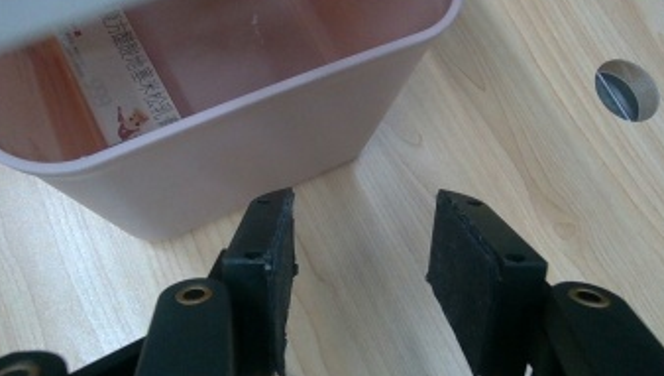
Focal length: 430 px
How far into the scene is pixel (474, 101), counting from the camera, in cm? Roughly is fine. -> The depth is 29cm.
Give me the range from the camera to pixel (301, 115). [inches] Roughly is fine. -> 6in.
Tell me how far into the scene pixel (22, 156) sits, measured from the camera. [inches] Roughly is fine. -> It's about 5in away.
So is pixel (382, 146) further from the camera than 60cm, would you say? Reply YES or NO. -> NO
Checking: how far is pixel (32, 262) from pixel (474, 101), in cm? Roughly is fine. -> Straight line: 28cm.
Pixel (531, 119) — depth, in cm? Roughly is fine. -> That's 29cm.
